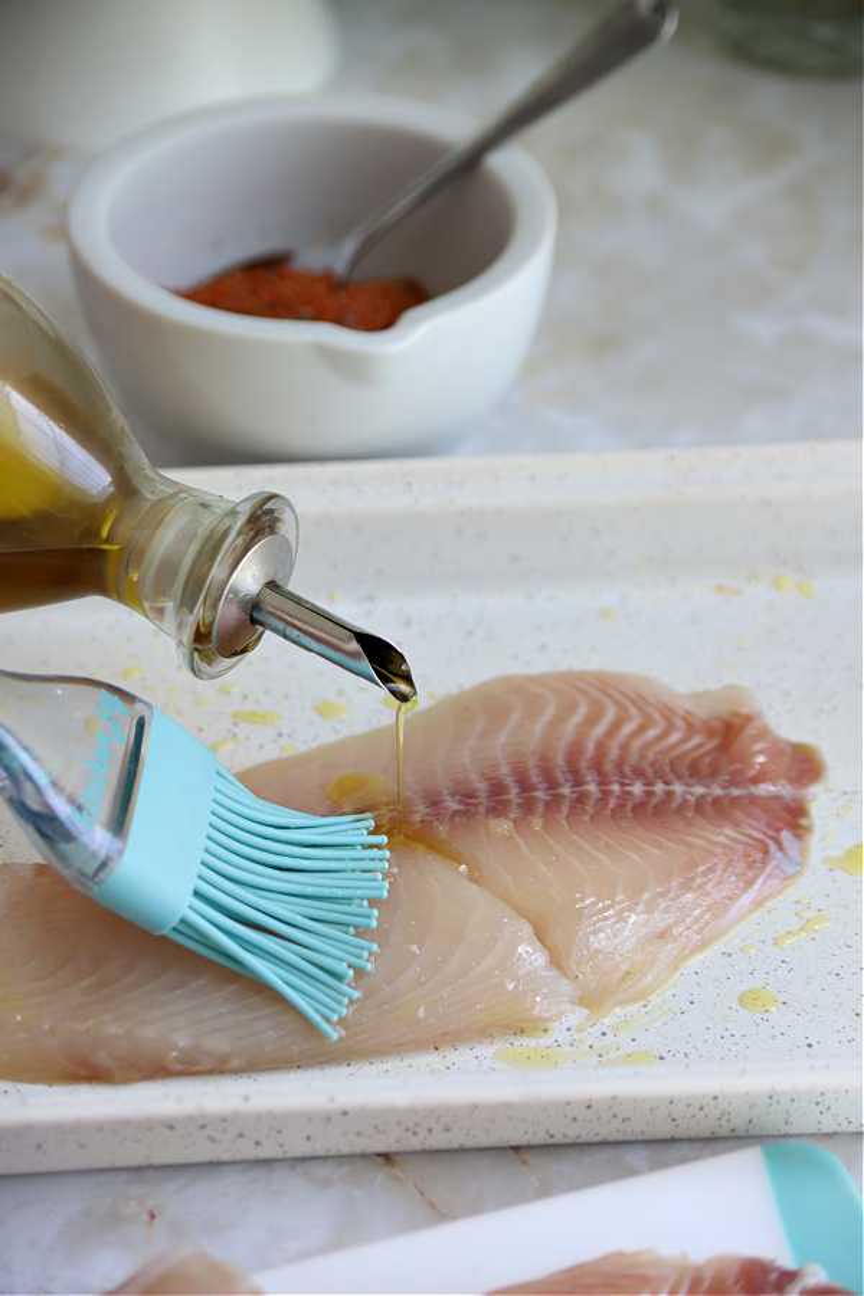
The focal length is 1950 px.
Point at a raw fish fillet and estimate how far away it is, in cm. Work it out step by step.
Pixel: (591, 814)
Endpoints: (254, 771), (802, 848)
Apparent size = √((802 − 254)² + (848 − 771)²) = 553 px
Physical size ≈ 12.8 cm
Distance from the camera = focal length × physical size ÷ apparent size = 1950 × 12.8 ÷ 553 = 45.1 cm
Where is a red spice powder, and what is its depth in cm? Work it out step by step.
Pixel: (307, 295)
Endpoints: (180, 293), (428, 298)
Apparent size = √((428 − 180)² + (298 − 293)²) = 248 px
Physical size ≈ 6.9 cm
Distance from the camera = focal length × physical size ÷ apparent size = 1950 × 6.9 ÷ 248 = 54.3 cm
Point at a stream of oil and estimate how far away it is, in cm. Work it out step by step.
Pixel: (401, 759)
Endpoints: (398, 831), (403, 702)
Apparent size = √((403 − 398)² + (831 − 702)²) = 129 px
Physical size ≈ 2.9 cm
Distance from the camera = focal length × physical size ÷ apparent size = 1950 × 2.9 ÷ 129 = 43.8 cm
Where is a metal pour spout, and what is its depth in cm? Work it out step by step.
Pixel: (333, 640)
Endpoints: (255, 596), (416, 690)
Apparent size = √((416 − 255)² + (690 − 596)²) = 186 px
Physical size ≈ 3.9 cm
Distance from the camera = focal length × physical size ÷ apparent size = 1950 × 3.9 ÷ 186 = 40.9 cm
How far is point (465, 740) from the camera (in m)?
0.46
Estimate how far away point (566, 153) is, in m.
0.72
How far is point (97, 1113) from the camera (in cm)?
38.6
